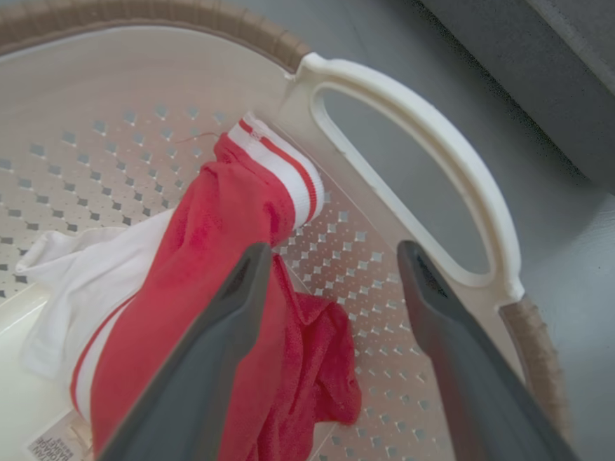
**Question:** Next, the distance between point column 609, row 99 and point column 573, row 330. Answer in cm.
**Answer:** roughly 21.4 cm

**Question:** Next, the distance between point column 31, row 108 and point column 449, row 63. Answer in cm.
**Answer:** roughly 38.5 cm

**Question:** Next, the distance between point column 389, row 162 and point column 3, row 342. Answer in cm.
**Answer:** roughly 31.5 cm

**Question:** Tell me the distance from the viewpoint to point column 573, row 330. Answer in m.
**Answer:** roughly 0.304 m

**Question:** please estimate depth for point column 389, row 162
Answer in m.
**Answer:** roughly 0.324 m

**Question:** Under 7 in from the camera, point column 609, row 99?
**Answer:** no

